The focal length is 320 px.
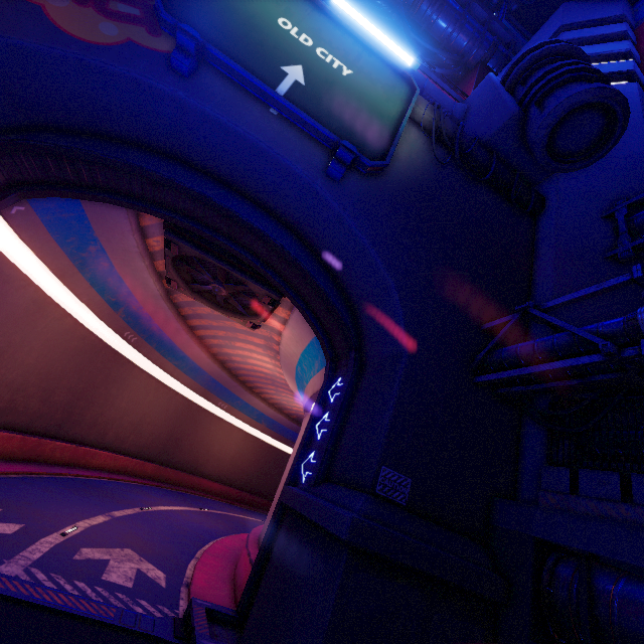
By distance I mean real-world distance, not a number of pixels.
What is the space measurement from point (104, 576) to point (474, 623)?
33.8ft

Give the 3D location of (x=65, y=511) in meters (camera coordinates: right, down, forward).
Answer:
(-10.74, 7.95, 13.50)

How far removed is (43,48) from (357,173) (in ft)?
27.9

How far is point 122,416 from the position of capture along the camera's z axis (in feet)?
83.5

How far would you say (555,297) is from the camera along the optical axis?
1142cm

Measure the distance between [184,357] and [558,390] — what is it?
27329mm

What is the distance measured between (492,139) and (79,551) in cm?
2147

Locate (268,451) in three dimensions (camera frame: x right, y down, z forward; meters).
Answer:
(-7.31, 17.56, 43.72)

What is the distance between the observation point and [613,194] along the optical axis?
1322 cm

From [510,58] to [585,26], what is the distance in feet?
32.9

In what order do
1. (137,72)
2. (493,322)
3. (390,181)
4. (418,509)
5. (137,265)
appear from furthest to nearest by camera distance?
1. (137,265)
2. (390,181)
3. (493,322)
4. (137,72)
5. (418,509)

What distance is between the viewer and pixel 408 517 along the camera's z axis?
7535 mm

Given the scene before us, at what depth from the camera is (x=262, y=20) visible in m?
10.0

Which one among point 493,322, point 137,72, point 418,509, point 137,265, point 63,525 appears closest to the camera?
point 418,509

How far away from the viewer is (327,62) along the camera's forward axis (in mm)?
10703

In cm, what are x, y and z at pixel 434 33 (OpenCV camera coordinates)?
(1062, -2729, 3048)

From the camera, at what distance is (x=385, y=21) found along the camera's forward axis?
33062mm

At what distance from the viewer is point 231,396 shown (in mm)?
36812

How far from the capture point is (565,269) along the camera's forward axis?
1194 centimetres

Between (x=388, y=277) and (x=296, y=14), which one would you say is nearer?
(x=388, y=277)

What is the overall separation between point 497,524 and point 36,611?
10.9 meters

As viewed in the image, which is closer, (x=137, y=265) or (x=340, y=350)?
(x=340, y=350)
